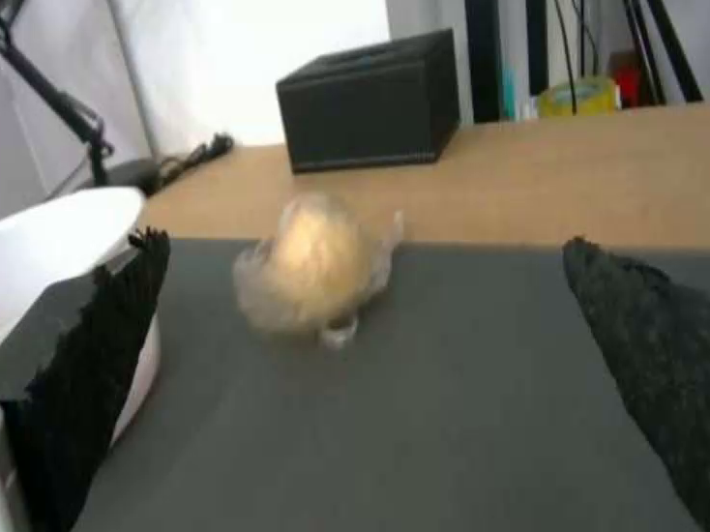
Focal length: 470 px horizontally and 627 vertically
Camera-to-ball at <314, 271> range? About 32.7 centimeters
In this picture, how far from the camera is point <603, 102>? About 80.3 centimeters
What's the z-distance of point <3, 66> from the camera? About 100.6 centimeters
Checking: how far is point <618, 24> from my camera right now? About 252.0 centimeters
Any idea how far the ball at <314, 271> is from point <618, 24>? About 277.1 centimeters
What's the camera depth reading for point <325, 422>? About 28.6 centimeters
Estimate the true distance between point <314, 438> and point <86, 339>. About 20.7 centimeters
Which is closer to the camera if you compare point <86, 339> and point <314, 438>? Point <86, 339>
